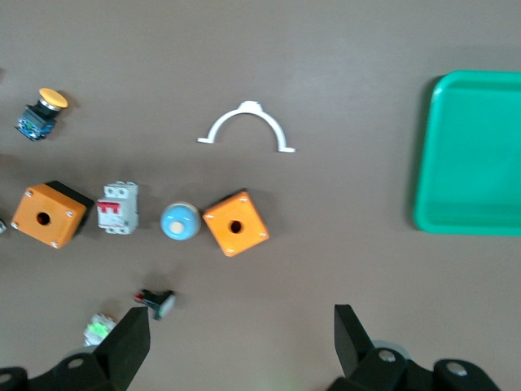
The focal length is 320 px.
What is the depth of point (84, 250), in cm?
56.0
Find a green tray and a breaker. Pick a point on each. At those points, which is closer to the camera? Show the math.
Green tray: pixel (469, 186), depth ≈ 54.7 cm
Breaker: pixel (118, 217), depth ≈ 47.7 cm
Depths: 47.7 < 54.7
Closer to the camera: breaker
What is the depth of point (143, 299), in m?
0.546
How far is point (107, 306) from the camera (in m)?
0.588
